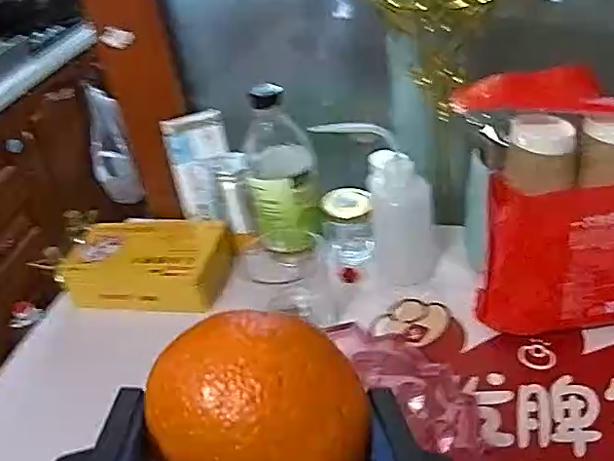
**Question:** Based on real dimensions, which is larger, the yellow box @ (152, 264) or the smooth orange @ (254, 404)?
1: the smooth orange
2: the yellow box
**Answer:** 2: the yellow box

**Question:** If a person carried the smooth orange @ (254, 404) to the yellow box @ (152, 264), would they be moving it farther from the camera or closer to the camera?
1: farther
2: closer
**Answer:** 1: farther

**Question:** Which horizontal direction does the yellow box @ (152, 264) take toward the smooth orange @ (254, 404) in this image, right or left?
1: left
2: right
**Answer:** 2: right

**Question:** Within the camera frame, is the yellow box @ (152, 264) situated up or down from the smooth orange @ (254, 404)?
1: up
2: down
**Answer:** 1: up

